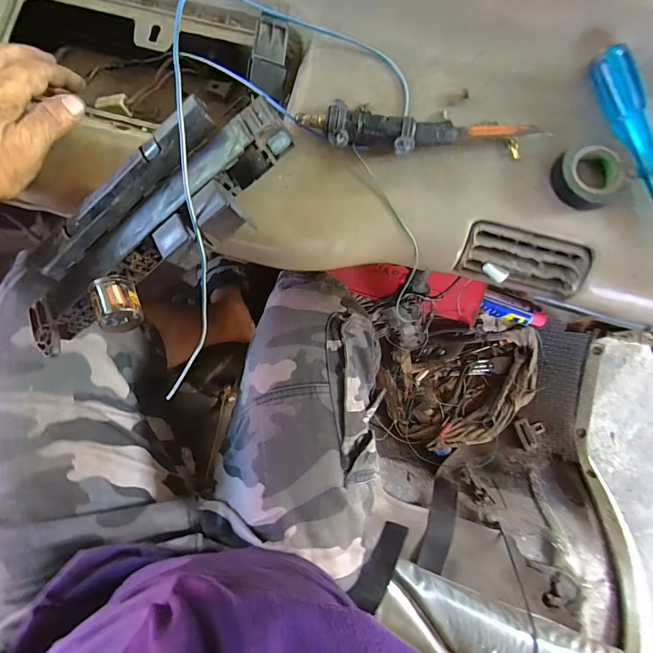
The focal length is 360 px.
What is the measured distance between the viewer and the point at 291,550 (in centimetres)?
35.2

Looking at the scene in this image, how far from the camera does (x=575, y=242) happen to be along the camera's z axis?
30.5 centimetres

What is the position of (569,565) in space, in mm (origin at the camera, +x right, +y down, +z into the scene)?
(448, 441, 673)

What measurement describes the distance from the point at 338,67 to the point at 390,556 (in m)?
0.484

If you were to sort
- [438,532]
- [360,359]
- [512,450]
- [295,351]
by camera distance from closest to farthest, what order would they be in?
[295,351]
[360,359]
[438,532]
[512,450]

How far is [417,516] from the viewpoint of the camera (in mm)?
639

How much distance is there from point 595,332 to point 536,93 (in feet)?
2.371

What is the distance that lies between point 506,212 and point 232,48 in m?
0.314

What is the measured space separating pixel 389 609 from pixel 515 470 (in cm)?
47.0

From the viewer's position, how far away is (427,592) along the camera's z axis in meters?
0.535

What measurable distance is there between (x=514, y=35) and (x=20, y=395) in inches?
21.63

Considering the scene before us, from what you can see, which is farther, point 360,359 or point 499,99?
point 360,359

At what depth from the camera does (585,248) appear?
0.995ft

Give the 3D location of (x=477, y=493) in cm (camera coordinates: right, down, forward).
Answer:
(30.9, 34.1, 74.6)

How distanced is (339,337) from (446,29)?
29.1cm

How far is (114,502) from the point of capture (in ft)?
1.263

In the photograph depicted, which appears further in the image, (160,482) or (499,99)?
(160,482)

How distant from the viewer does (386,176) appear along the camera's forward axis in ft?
1.000

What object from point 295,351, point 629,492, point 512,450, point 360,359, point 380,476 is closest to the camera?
point 295,351

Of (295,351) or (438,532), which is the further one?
(438,532)

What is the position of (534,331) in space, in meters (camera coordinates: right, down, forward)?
(0.499, 0.012, 0.876)

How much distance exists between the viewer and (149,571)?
1.087 ft

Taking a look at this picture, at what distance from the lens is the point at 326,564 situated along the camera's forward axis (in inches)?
13.98
